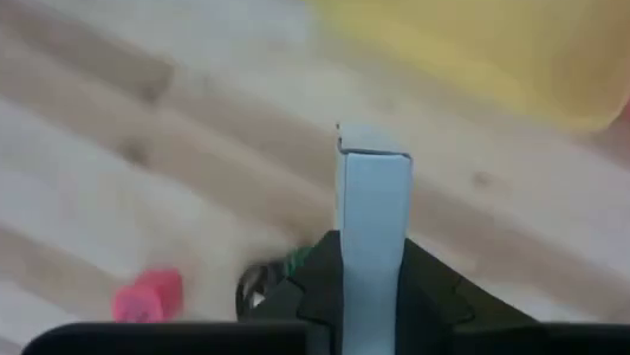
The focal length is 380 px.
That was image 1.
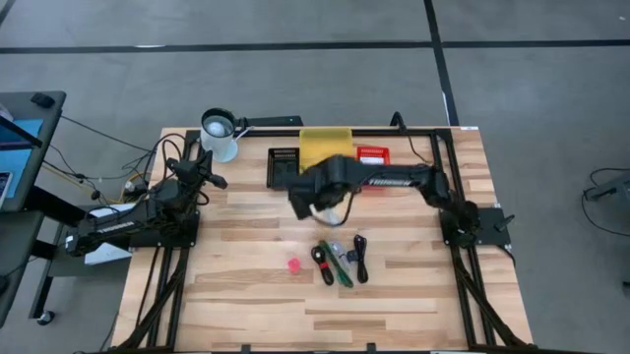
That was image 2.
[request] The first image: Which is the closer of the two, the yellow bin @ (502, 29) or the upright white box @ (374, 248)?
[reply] the upright white box
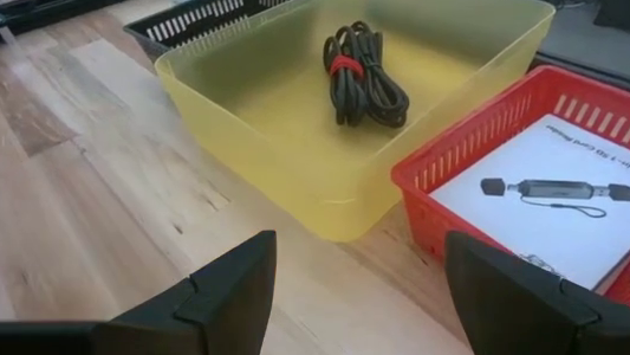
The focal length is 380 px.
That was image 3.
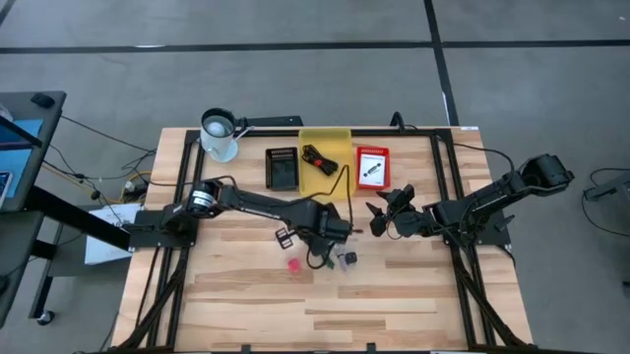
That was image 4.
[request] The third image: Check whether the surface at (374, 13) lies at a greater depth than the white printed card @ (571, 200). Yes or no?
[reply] yes
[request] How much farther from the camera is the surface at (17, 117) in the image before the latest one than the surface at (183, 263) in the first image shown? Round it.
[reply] 7 cm
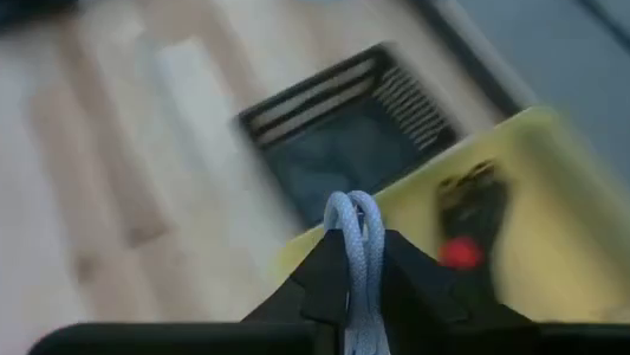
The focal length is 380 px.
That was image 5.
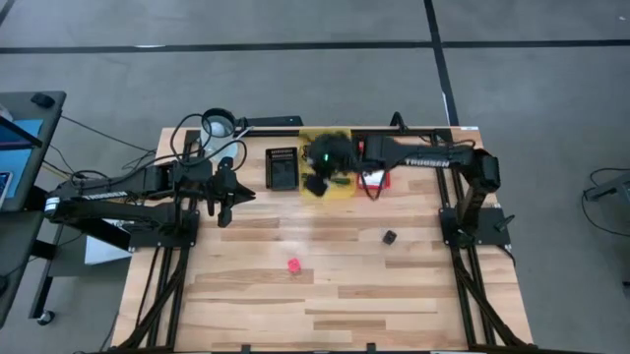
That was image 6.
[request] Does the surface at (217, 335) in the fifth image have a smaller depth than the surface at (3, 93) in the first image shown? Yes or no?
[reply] yes
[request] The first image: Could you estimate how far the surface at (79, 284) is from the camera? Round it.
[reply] 30 cm
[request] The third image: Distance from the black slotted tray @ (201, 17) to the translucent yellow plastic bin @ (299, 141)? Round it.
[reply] 20 cm
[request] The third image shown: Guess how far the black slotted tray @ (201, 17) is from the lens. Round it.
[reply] 40 cm
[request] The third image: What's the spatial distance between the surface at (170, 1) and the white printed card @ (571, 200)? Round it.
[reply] 56 cm
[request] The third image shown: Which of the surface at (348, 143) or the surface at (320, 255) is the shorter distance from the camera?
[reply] the surface at (320, 255)
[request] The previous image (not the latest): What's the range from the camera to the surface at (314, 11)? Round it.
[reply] 42 cm
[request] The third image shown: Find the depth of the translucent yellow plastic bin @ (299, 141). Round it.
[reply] 30 cm
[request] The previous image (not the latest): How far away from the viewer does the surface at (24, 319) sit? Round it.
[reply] 30 cm
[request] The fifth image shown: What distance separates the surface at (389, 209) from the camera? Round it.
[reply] 32 cm
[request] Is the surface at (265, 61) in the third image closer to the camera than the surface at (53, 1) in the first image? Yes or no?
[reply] no
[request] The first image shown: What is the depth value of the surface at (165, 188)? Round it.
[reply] 29 cm
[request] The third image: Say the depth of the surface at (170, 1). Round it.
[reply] 56 cm
